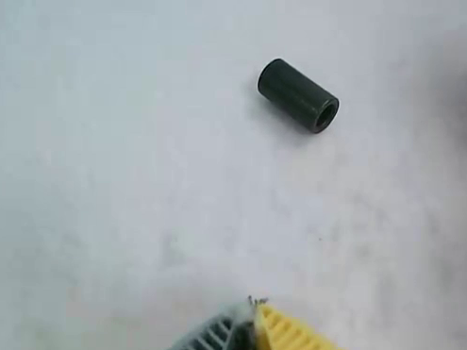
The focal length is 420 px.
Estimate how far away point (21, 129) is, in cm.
21.5
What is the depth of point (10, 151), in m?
0.210
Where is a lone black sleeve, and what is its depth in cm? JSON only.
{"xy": [298, 95], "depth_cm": 19.0}
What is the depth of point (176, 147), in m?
0.203
